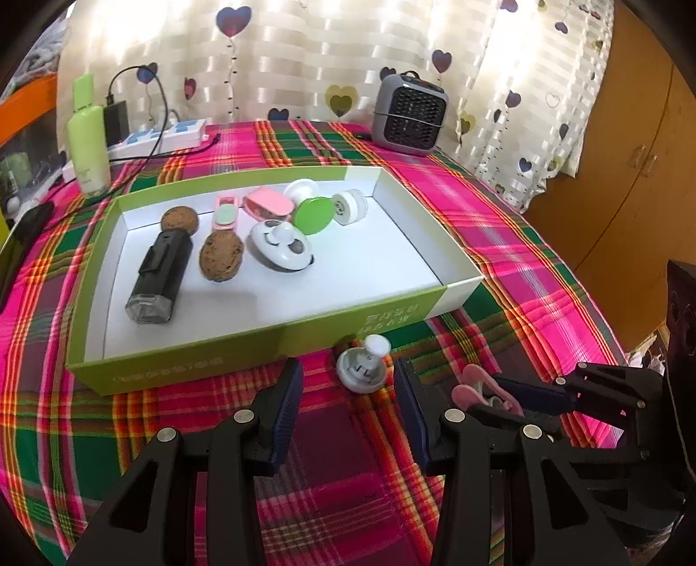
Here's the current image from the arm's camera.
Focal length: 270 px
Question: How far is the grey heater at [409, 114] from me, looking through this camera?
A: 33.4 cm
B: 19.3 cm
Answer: A

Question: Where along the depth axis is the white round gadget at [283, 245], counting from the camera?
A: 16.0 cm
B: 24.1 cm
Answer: A

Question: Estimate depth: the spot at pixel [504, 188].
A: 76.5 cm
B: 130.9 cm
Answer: A

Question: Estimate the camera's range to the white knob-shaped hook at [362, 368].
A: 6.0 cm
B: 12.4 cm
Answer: B

